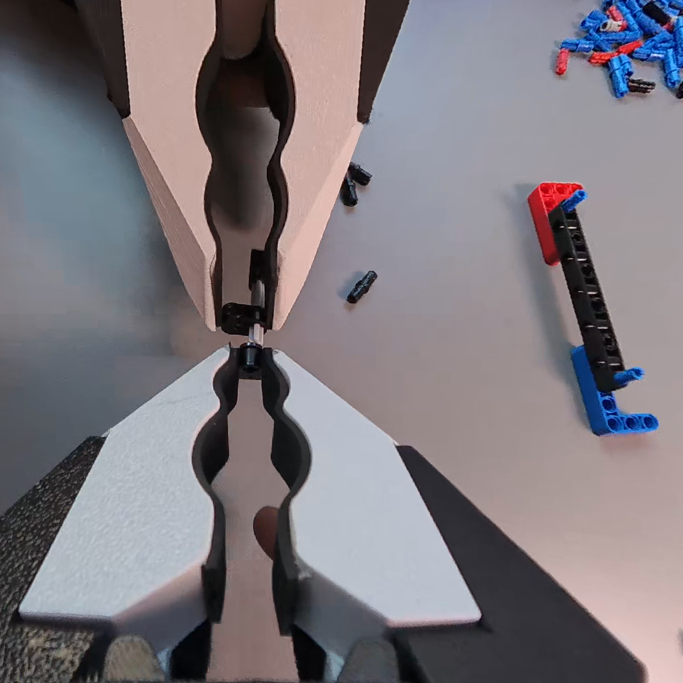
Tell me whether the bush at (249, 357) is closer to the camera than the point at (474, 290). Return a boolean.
True
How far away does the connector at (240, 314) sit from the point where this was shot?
Around 15 cm.
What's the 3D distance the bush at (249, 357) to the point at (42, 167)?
Around 14 cm.
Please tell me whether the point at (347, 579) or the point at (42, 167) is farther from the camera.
The point at (42, 167).
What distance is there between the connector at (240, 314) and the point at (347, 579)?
Around 10 cm.
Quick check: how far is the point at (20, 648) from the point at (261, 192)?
Around 20 cm.
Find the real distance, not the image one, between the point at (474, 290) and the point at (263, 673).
Around 18 cm.
